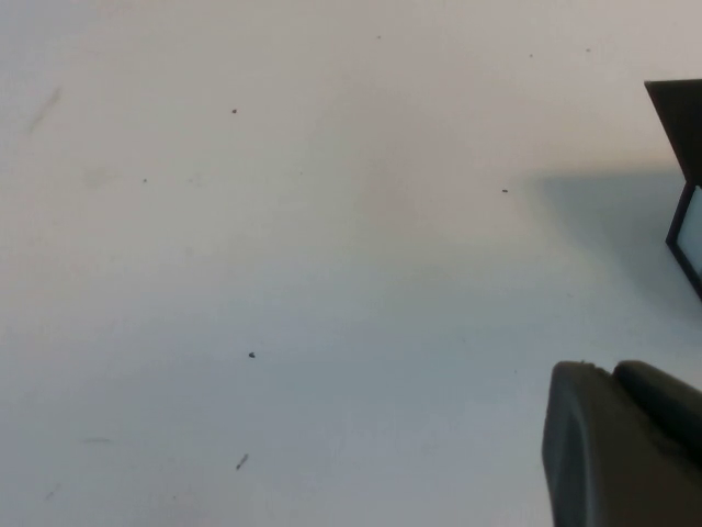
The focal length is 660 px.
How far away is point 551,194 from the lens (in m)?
0.333

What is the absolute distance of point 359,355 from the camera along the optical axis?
10.41 inches

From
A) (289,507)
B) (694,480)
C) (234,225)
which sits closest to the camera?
(694,480)

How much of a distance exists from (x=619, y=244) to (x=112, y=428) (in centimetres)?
23.1

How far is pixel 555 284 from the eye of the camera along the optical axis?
28.7cm

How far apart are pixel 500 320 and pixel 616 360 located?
1.81 inches

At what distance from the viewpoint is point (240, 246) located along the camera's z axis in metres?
0.317

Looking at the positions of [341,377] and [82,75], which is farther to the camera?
[82,75]

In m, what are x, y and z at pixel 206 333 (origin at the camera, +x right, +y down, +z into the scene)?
(-0.058, 0.025, 0.276)

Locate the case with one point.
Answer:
(679,122)

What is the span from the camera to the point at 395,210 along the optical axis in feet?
1.084

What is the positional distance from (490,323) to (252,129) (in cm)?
19.6

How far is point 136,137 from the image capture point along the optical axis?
15.18 inches

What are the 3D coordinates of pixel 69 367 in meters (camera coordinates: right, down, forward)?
(-0.110, 0.038, 0.266)

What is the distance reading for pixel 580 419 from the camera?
87 mm

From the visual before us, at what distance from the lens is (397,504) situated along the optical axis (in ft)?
0.718

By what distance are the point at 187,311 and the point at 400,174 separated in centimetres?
13.7

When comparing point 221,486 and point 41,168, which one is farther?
point 41,168
